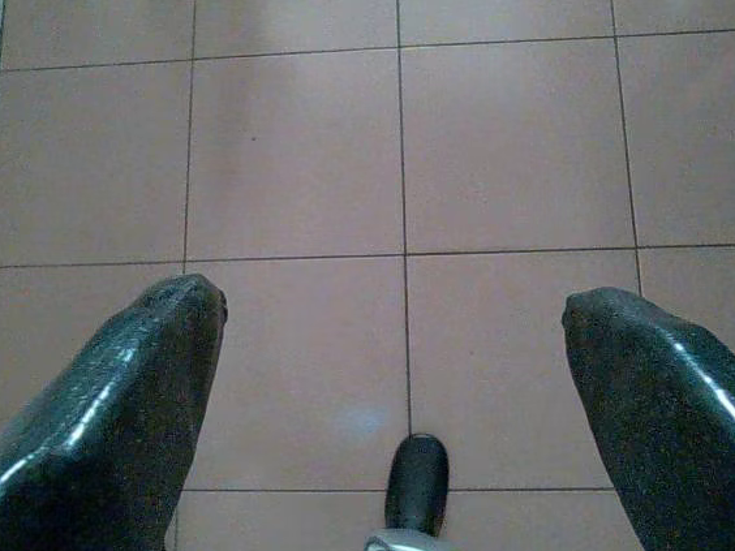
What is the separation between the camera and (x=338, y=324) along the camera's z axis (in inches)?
27.79

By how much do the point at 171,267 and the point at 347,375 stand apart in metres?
0.301

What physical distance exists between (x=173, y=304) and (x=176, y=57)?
0.824 metres

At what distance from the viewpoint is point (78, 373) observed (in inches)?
2.58

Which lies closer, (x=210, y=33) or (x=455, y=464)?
(x=455, y=464)

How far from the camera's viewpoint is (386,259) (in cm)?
71.7

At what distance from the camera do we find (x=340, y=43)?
773mm

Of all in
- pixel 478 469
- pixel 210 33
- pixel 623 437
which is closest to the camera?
pixel 623 437

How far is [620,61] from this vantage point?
0.746m

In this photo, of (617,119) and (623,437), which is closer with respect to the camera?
(623,437)

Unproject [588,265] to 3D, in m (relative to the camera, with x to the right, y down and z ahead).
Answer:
(0.289, -0.013, 0.698)

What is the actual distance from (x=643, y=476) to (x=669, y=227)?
72.5 cm

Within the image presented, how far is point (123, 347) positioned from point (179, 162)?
29.63 inches

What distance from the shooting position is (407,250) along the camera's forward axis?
0.716m

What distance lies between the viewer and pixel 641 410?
0.247 ft

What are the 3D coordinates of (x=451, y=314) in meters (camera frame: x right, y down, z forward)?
(0.110, 0.052, 0.699)

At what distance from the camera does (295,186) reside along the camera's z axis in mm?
741

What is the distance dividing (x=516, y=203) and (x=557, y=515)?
396 millimetres

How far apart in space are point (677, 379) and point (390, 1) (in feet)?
2.694

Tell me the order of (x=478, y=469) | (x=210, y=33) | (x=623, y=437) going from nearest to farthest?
1. (x=623, y=437)
2. (x=478, y=469)
3. (x=210, y=33)

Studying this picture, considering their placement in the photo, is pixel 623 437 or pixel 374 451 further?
pixel 374 451

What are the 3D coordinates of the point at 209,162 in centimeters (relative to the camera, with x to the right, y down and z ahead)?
(-22.5, -16.1, 75.8)

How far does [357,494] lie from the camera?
27.06 inches
